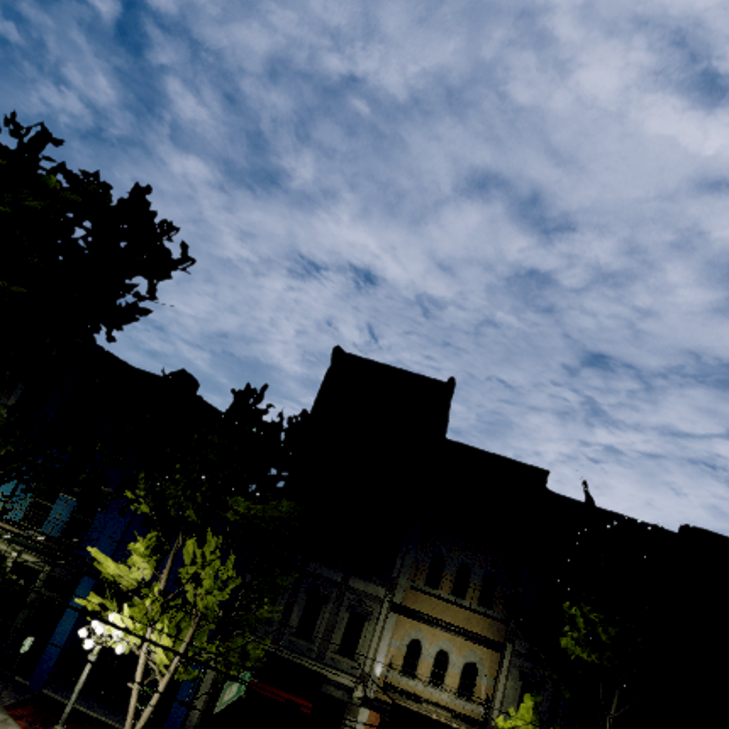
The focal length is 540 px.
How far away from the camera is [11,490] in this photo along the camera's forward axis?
2297cm

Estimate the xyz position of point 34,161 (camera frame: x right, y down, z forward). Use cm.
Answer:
(-197, -124, 328)

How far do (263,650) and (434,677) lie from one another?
231 inches

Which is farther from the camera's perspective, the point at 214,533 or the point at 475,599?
the point at 214,533

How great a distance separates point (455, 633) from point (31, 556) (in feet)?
52.0

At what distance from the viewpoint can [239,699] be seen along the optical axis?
20.0m

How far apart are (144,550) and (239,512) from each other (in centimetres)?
272

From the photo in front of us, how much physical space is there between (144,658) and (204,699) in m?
3.89

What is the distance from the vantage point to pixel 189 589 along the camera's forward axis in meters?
17.9

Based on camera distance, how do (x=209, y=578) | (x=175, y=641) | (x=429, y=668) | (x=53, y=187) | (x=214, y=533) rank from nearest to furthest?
(x=53, y=187)
(x=209, y=578)
(x=175, y=641)
(x=429, y=668)
(x=214, y=533)

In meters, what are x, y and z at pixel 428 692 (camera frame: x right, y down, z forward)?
(2.23, 10.66, 19.40)

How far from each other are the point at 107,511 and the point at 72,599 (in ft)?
9.84

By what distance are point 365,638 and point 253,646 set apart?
13.5ft

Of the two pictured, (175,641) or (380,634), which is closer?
(175,641)

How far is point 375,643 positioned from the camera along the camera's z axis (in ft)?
65.4

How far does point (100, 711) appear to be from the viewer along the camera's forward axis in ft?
67.3

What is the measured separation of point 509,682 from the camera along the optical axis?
1908cm

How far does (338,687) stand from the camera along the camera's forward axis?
770 inches

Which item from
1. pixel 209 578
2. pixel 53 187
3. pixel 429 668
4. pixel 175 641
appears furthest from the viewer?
pixel 429 668

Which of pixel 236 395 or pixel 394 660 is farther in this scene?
pixel 394 660

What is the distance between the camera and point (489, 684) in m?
19.3

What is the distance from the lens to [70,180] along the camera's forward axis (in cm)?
295

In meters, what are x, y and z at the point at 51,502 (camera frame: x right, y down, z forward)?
(-12.08, 5.15, 23.00)
